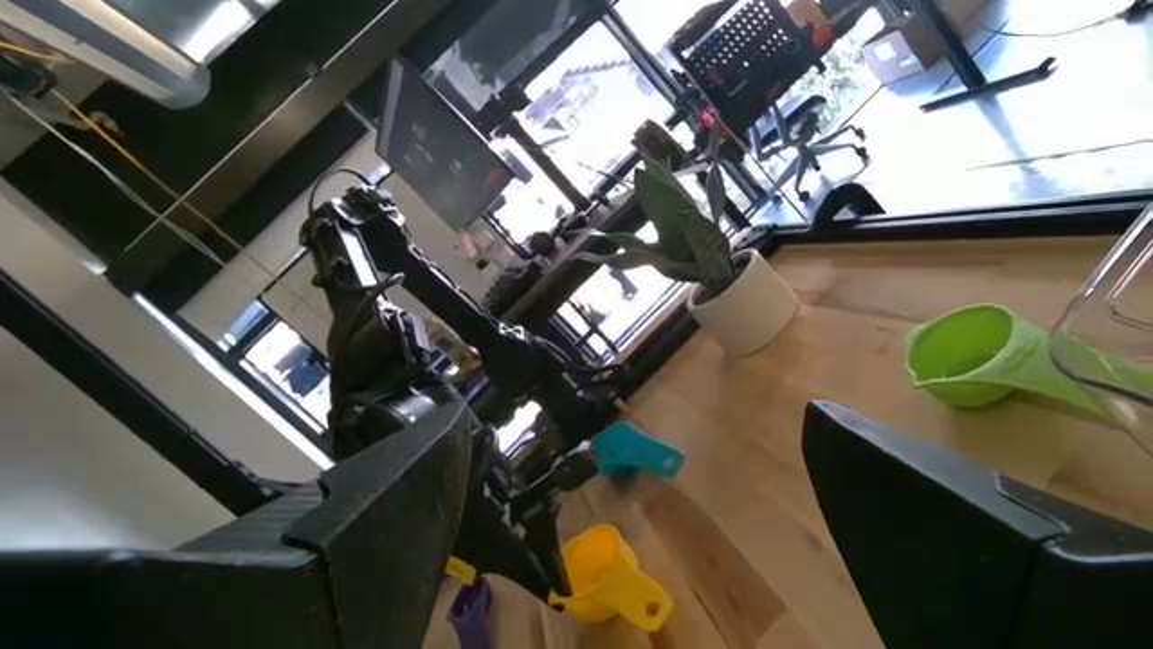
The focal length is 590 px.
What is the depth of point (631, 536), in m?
0.526
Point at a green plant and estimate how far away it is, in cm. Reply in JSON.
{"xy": [690, 251], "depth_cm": 60.5}
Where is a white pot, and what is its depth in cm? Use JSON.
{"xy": [746, 314], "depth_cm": 60.9}
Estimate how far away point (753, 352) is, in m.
0.625
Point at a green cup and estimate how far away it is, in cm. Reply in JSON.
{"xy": [950, 343], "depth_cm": 38.0}
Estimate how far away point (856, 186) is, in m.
0.688
